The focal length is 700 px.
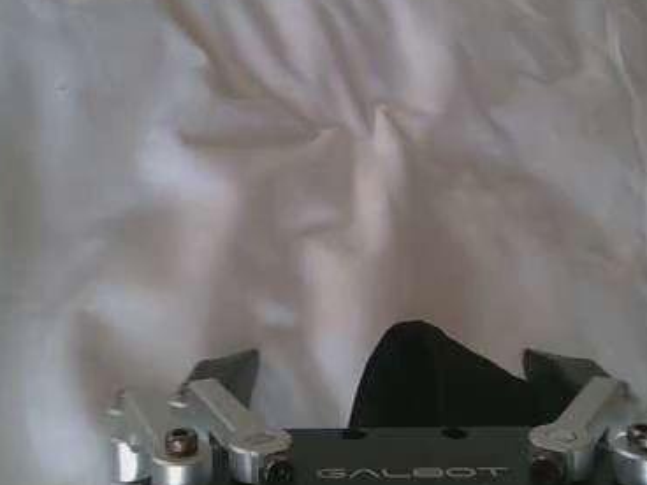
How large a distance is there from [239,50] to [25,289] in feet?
0.589

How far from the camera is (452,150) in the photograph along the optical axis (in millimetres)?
360

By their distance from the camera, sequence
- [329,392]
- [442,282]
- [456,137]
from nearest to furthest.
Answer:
1. [329,392]
2. [442,282]
3. [456,137]

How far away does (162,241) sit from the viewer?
0.244 m

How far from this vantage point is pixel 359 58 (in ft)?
1.262

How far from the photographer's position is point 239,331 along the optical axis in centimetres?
23.2

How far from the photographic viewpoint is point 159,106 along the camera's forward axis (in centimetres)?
28.3

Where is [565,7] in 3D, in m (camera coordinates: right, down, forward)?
(0.222, -0.216, 0.617)

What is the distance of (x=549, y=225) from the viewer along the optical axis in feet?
1.137

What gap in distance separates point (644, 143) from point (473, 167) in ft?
0.593

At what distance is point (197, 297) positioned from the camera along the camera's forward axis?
235 mm

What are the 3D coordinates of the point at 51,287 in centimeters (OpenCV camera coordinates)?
(-8.2, 1.3, 21.4)

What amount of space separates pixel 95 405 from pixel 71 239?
0.058 meters

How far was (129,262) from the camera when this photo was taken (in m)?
0.233

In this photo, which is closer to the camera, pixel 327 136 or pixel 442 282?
pixel 442 282

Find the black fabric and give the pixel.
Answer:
(417, 368)

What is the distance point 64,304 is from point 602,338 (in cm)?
21.7

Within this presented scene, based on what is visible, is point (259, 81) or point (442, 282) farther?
point (259, 81)
